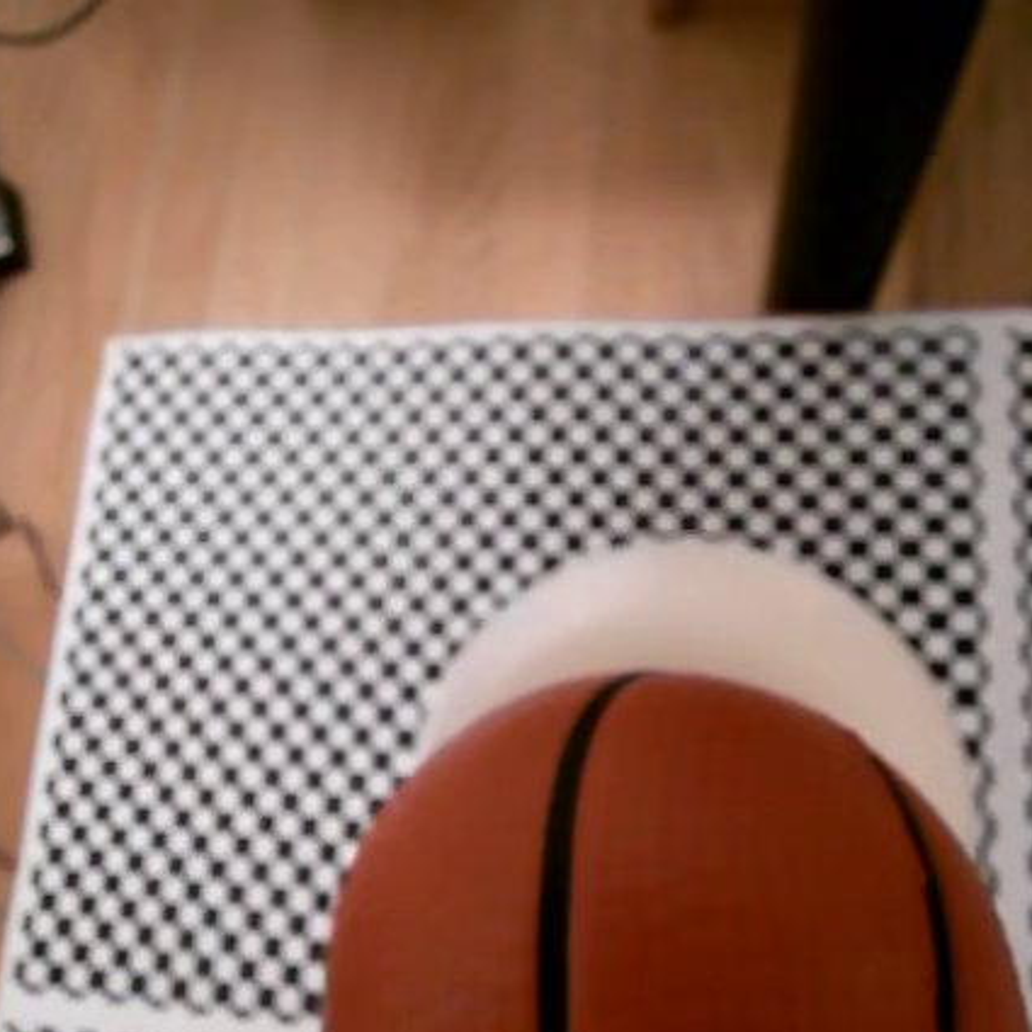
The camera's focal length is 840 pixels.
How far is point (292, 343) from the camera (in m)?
0.27
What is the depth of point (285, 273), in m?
0.98
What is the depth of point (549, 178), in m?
0.96
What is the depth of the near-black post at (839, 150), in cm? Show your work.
True size ≈ 3.3 cm
Opposite edges: (790, 143), (927, 164)
Size in the image = √((927 − 790)² + (164 − 143)²) = 139 px
Depth = focal length × true size / size in the image = 840 × 3.3 / 139 = 19.9 cm
